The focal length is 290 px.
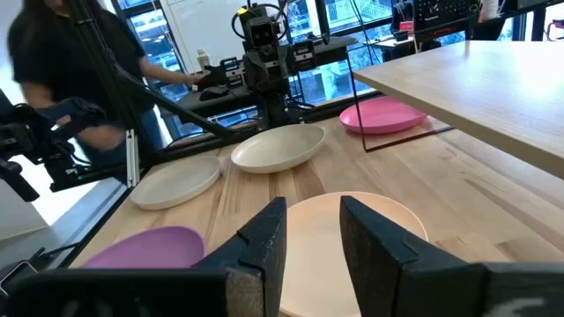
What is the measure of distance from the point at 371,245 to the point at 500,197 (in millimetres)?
349

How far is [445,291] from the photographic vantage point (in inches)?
1.84

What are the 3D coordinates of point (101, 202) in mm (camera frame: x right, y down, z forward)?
(-1863, 427, 2845)

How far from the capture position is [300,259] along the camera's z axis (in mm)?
326

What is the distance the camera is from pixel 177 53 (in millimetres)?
3052

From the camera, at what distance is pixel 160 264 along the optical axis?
37.8cm

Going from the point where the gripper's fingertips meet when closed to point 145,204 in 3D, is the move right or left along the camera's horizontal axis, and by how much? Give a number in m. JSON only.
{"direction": "left", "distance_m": 0.269}

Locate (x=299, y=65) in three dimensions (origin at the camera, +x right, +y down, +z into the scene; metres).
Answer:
(0.022, -0.188, 0.573)

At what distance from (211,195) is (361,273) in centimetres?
47.1

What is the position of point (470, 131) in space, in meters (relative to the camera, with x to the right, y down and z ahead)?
(0.134, -0.020, 0.209)

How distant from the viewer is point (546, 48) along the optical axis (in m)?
0.33

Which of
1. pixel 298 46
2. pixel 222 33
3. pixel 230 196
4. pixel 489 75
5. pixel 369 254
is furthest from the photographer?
pixel 222 33

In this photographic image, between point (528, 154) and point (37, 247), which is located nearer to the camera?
point (528, 154)

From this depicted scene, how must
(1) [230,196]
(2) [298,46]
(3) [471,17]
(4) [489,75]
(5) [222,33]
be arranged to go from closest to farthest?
(4) [489,75] → (1) [230,196] → (2) [298,46] → (3) [471,17] → (5) [222,33]

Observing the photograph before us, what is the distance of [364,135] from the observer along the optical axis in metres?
0.59

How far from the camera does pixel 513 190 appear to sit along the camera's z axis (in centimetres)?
34.1

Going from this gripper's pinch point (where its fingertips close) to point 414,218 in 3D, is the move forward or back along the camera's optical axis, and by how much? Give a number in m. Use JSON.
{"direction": "forward", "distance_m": 0.208}

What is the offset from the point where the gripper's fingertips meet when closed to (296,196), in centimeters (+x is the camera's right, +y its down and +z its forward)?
(0.3, 4.0, 34.1)

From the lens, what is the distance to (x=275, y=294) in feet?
0.24

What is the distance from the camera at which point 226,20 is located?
290.3cm

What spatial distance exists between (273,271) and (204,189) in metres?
0.50

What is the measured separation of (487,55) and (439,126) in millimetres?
207

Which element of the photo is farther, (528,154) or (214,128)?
(214,128)

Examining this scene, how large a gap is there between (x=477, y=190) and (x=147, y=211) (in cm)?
53.1

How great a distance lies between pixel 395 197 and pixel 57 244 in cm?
284.0

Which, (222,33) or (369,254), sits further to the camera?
(222,33)

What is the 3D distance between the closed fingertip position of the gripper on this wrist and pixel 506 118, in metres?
0.18
